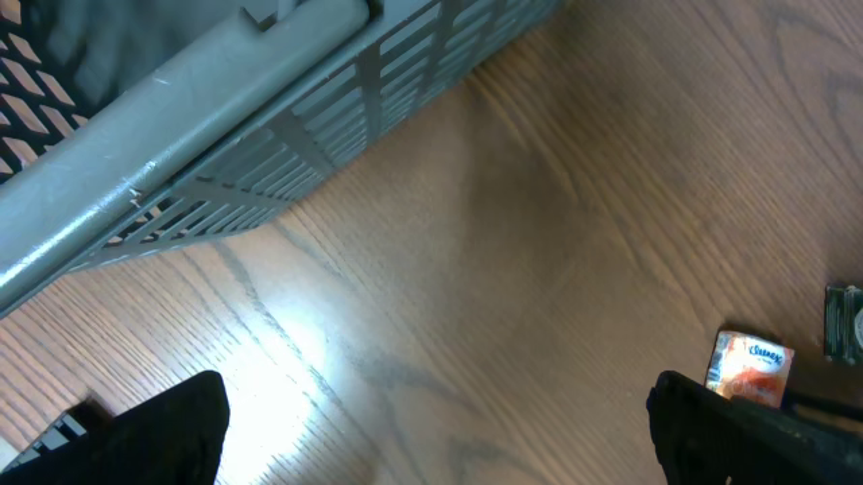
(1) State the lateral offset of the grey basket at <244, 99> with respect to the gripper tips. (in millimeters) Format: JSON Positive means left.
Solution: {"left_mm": 48}
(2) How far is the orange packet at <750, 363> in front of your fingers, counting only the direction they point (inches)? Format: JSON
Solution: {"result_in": 7.9}
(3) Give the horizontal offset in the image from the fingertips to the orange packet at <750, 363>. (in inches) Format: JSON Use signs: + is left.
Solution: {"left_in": -10.0}
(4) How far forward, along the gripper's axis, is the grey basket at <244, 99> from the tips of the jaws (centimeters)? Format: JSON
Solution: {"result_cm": 4.6}
